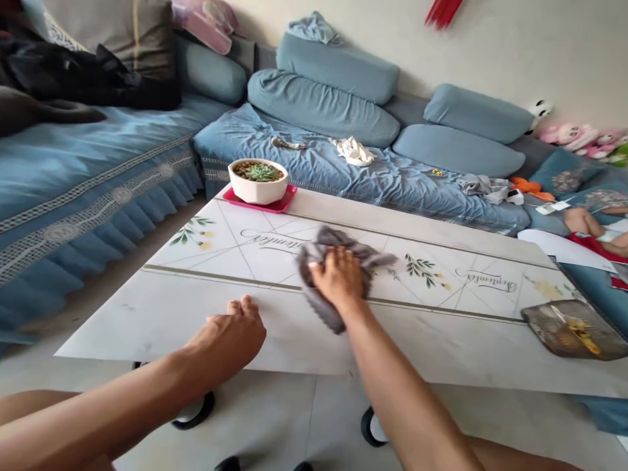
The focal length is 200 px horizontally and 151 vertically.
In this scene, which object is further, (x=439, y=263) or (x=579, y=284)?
(x=579, y=284)

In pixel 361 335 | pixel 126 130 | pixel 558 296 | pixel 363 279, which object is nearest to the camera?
pixel 361 335

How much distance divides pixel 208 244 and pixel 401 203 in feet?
2.887

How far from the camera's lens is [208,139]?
920 millimetres

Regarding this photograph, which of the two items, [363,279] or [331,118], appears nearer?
[363,279]

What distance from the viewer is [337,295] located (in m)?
0.392

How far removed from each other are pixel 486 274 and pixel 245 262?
69.4cm

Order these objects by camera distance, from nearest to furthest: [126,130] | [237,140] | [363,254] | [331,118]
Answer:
[363,254]
[126,130]
[237,140]
[331,118]

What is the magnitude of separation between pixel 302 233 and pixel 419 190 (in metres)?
0.767

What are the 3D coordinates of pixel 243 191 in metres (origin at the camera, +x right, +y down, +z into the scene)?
(-0.170, -0.145, 0.526)

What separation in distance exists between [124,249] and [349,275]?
811 mm

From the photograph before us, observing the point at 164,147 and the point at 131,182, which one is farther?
the point at 164,147

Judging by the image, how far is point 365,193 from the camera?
96.7 cm

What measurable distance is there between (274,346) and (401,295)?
29.7 centimetres

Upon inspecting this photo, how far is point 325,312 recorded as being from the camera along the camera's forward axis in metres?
0.397

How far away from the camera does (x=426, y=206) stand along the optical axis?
0.993 metres

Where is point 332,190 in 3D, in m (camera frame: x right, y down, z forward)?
(0.093, -0.291, 0.998)

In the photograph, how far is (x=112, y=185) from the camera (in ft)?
2.253

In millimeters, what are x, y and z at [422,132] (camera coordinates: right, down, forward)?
(680, -853, 1189)

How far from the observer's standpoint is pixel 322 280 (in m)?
0.425

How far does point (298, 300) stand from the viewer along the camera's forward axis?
41.7 centimetres

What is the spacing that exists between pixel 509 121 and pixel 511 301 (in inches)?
54.30

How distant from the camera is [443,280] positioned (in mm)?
523
